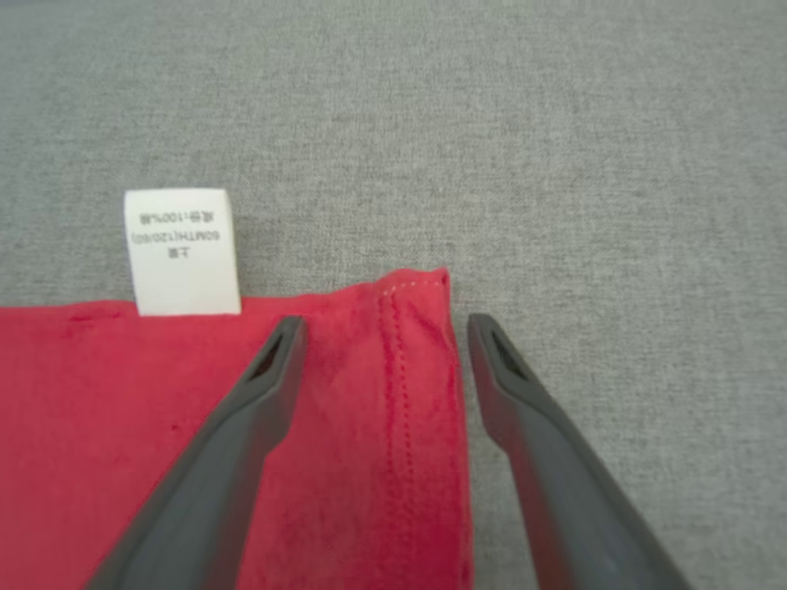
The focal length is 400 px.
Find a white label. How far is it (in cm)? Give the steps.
Position in the image: (179, 218)
Edges: (175, 189), (188, 314)
Size in pixels = sqrt((188 - 175)**2 + (314 - 189)**2) = 126 px
Physical size ~ 3.3 cm
Depth = focal length * physical size / size in pixels = 400 * 3.3 / 126 = 10.5 cm
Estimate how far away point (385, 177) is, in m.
0.126
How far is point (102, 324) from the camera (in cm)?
11.1
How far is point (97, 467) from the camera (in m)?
0.099
